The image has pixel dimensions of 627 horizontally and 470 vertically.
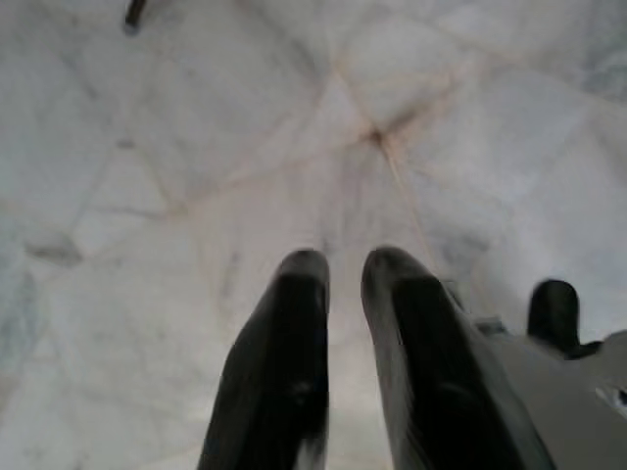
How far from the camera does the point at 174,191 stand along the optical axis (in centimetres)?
74.0

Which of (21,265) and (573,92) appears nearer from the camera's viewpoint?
(573,92)

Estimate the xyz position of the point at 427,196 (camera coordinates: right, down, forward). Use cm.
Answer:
(18.6, -6.8, 67.4)

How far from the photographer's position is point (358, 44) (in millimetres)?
712

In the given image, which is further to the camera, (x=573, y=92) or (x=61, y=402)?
(x=61, y=402)

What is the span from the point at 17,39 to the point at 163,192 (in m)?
0.51

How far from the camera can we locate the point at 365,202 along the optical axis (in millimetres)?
685

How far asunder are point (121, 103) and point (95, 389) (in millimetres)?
565

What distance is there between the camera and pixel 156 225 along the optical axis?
0.74m

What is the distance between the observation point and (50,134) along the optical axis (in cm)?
83.5

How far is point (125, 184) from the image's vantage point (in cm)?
77.4

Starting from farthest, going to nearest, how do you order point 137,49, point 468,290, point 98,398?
point 137,49, point 98,398, point 468,290

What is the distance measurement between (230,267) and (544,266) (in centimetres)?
52.5

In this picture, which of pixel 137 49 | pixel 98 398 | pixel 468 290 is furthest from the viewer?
pixel 137 49

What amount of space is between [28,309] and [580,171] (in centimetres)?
103.7

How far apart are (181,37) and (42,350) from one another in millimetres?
677

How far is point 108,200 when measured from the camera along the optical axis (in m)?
0.78

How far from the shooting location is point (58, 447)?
0.75 metres

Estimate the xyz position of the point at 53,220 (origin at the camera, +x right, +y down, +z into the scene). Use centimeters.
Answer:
(-53.8, -3.2, 80.5)

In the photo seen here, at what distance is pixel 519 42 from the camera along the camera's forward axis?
0.68m

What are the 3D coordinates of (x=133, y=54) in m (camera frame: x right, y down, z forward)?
(-0.385, -0.381, 0.826)

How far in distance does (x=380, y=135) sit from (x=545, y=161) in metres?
0.27
